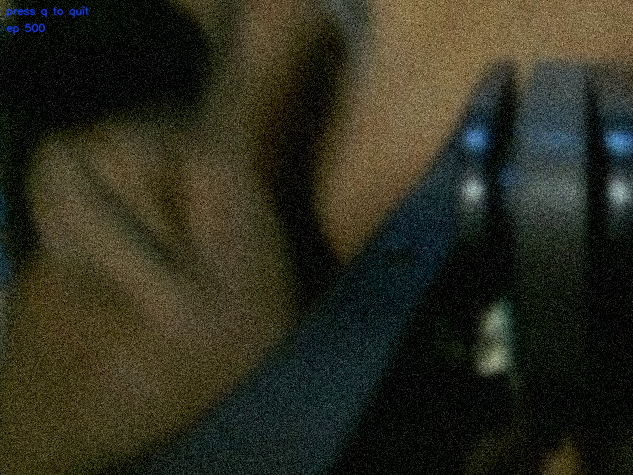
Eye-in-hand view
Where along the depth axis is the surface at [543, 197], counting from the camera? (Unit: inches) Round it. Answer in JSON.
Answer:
{"estimate_in": 4}
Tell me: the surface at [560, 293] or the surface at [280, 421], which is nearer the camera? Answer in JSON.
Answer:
{"estimate": "surface at [280, 421]"}
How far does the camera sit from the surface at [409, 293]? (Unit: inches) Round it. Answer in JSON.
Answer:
{"estimate_in": 3}
